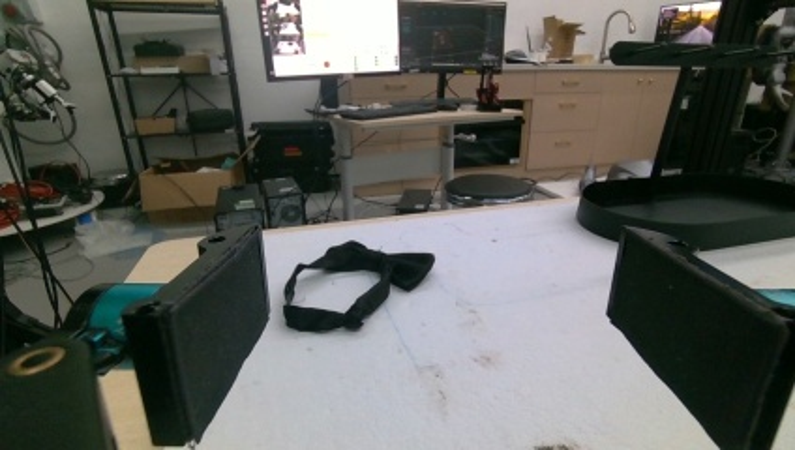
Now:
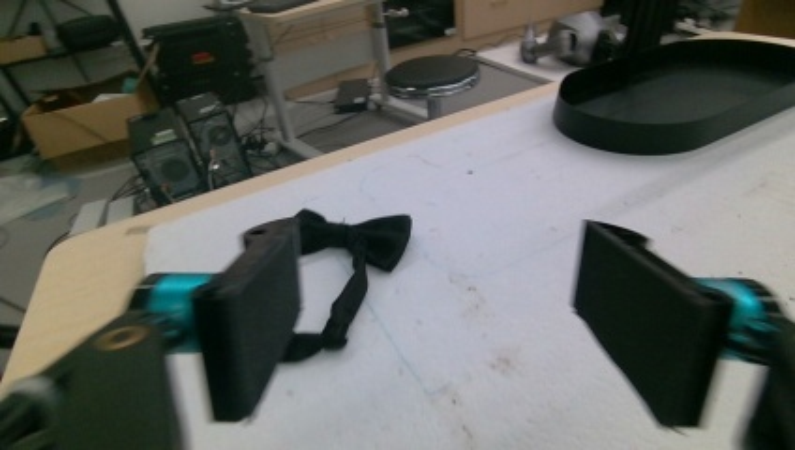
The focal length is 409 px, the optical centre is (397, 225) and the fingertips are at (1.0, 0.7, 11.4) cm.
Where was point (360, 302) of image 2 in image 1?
[380, 304]
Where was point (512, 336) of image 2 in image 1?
[497, 345]
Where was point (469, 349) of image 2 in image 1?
[459, 347]
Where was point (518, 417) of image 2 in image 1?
[486, 393]
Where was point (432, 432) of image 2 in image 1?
[414, 390]
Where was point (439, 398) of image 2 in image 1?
[426, 371]
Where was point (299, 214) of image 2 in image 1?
[346, 243]
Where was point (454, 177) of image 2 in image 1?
[480, 241]
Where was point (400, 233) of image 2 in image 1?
[423, 265]
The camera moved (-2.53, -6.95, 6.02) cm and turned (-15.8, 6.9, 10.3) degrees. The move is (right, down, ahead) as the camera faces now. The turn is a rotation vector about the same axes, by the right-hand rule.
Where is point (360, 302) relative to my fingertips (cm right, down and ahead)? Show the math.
Same point in image 1: (380, 304)
Lens distortion: small
Corrected for the turn = (380, 304) rotated by (15.8, -6.9, -10.3) degrees = (335, 197)
Disparity in y = 197 - 302 = -105 px
Pixels from centre = 197 - 225 = -28 px
Depth = (focal length * move down - pixels from centre * move ahead) / disparity = (409 * (-6.95) - (-28) * 6.02) / (-105) = (-2842.55 - (-168.56)) / (-105) = -2673.99 / (-105) = 25.5 cm
Right of the camera = (x - centre x) * depth / focal length = (360 - 397) * 25.5 / 409 = -2.3 cm
Down from the camera = (y - centre y) * depth / focal length = (302 - 225) * 25.5 / 409 = 4.8 cm
Offset = (right, down, depth) - fingertips = (-2.3, 4.8, 25.5) - (1.0, 0.7, 11.4) = (-3.3, 4.1, 14.1) cm
Between the fingers? no
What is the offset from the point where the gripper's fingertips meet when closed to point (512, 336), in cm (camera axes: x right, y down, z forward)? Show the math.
Same point in image 1: (497, 345)
Lens distortion: small
Corrected for the turn = (497, 345) rotated by (15.8, -6.9, -10.3) degrees = (452, 214)
Disparity in y = 214 - 336 = -122 px
Pixels from centre = 214 - 225 = -11 px
Depth = (focal length * move down - pixels from centre * move ahead) / disparity = (409 * (-6.95) - (-11) * 6.02) / (-122) = (-2842.55 - (-66.22)) / (-122) = -2776.33 / (-122) = 22.8 cm
Right of the camera = (x - centre x) * depth / focal length = (512 - 397) * 22.8 / 409 = 6.4 cm
Down from the camera = (y - centre y) * depth / focal length = (336 - 225) * 22.8 / 409 = 6.2 cm
Offset = (right, down, depth) - fingertips = (6.4, 6.2, 22.8) - (1.0, 0.7, 11.4) = (5.4, 5.5, 11.4) cm
Between the fingers? no
